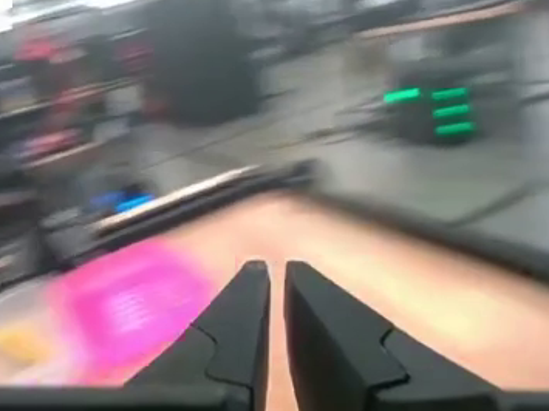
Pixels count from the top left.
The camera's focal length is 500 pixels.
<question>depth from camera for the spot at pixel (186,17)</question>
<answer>Roughly 355.7 cm.</answer>
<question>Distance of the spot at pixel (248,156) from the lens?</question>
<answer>The depth is 386.4 cm.</answer>
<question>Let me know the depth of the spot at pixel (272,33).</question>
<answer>I'd say 375.3 cm.</answer>
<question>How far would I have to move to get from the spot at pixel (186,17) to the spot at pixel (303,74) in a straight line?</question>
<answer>Around 99.5 cm, point to point.</answer>
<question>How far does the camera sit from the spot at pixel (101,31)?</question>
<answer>The depth is 340.9 cm.</answer>
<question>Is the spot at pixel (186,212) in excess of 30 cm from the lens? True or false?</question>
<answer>True</answer>
